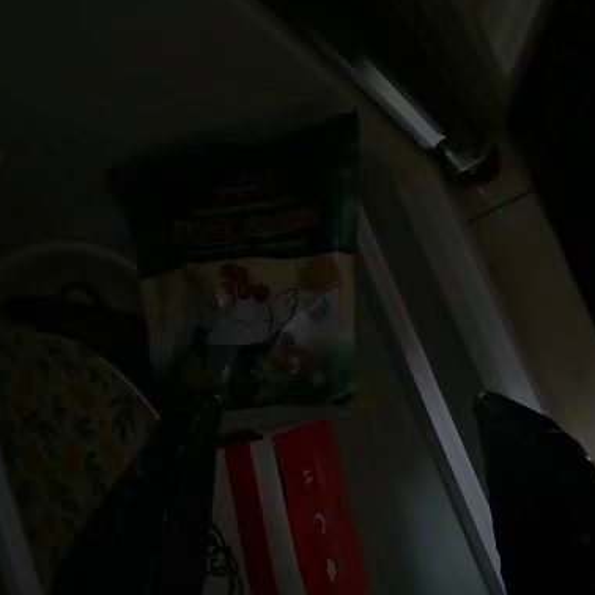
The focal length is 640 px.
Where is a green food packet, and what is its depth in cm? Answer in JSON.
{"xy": [260, 280], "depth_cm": 33.1}
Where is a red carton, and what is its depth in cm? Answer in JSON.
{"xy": [298, 517], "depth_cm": 32.1}
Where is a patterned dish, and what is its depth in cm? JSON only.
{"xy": [70, 424], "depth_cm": 31.6}
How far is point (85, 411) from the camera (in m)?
0.313
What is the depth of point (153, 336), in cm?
34.3
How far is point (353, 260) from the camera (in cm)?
32.9
